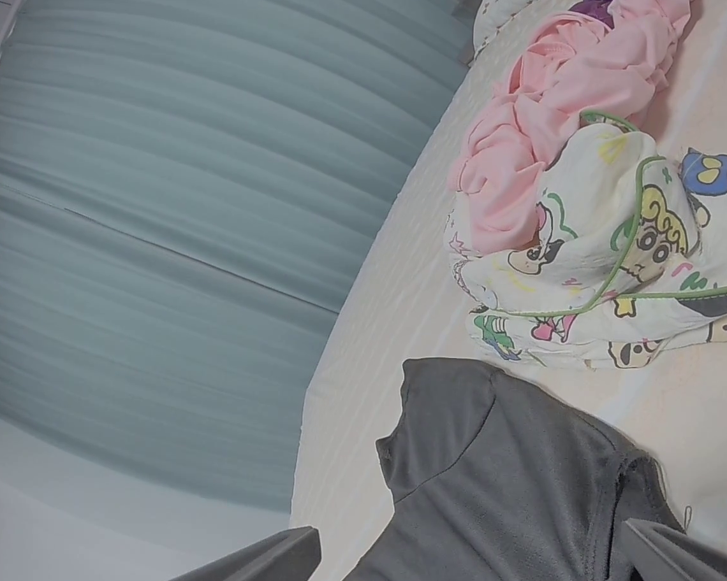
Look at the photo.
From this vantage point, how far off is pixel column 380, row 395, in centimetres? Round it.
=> The range from the camera to pixel column 380, row 395 is 49 cm.
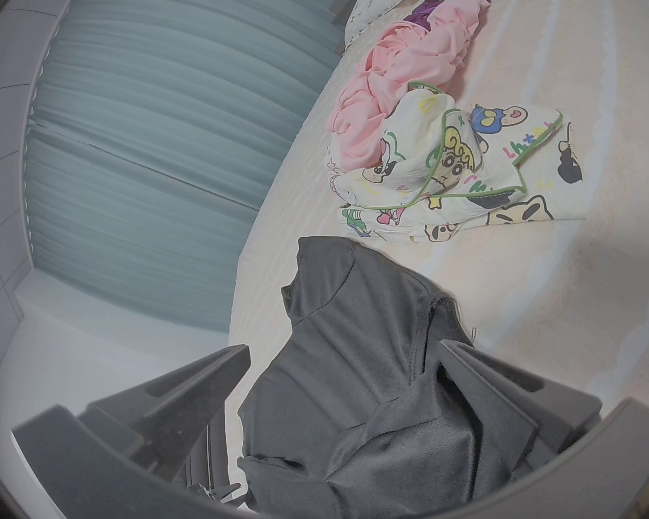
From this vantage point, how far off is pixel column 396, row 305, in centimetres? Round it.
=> The range from the camera to pixel column 396, row 305 is 18 cm.
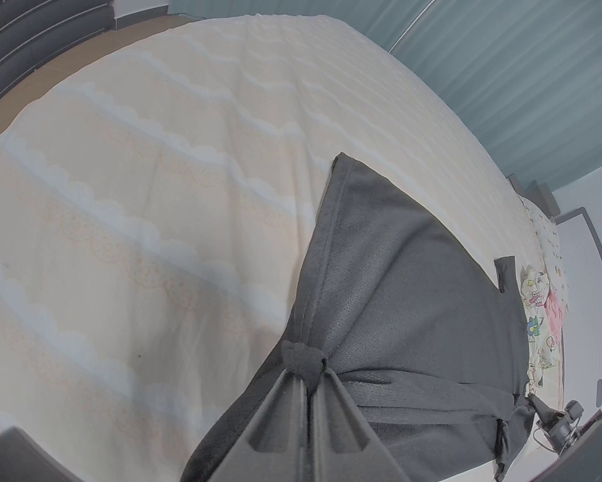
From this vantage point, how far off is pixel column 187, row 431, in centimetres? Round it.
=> The range from the camera to pixel column 187, row 431 is 8 cm.
